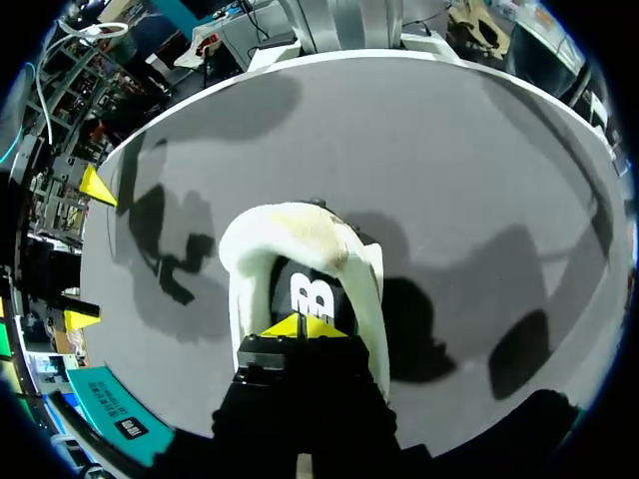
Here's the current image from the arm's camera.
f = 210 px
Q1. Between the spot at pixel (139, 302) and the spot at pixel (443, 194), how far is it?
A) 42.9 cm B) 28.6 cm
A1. A

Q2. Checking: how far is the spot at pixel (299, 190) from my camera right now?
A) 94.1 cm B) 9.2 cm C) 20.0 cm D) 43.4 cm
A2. C

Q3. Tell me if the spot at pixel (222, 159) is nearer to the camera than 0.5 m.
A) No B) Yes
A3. B

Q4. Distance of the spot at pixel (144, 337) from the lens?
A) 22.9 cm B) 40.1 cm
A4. A

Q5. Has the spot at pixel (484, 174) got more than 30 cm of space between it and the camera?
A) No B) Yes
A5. A

